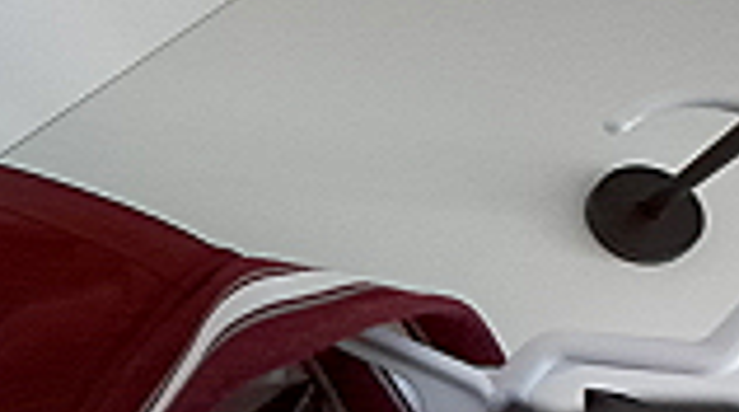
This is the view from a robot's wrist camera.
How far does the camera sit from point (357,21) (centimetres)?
27.6 centimetres.
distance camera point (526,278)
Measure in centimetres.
20.6 centimetres.
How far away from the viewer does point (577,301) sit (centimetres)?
20.1 centimetres.
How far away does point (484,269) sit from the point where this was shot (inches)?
8.2 inches.
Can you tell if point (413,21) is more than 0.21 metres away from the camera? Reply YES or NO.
YES.
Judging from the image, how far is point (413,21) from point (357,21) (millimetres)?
36 millimetres.
